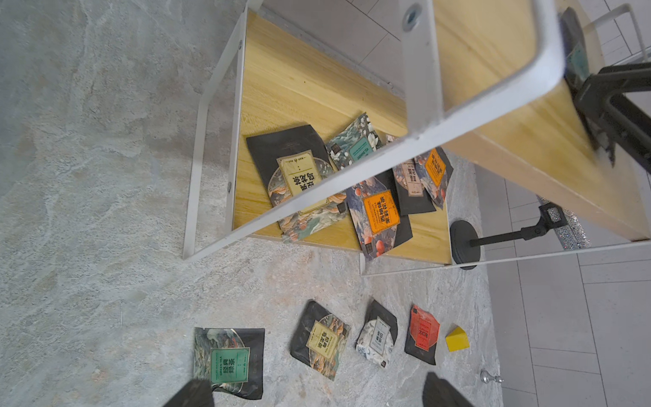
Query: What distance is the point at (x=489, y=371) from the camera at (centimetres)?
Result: ~63.0cm.
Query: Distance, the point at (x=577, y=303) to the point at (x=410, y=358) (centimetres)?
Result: ~42.0cm.
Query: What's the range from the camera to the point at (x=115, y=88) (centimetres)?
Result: ~33.3cm.
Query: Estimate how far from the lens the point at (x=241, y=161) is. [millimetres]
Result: ~227mm.
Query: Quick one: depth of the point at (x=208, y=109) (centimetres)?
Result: ~39.3cm.
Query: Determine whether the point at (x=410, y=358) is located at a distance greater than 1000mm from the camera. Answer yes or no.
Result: No.
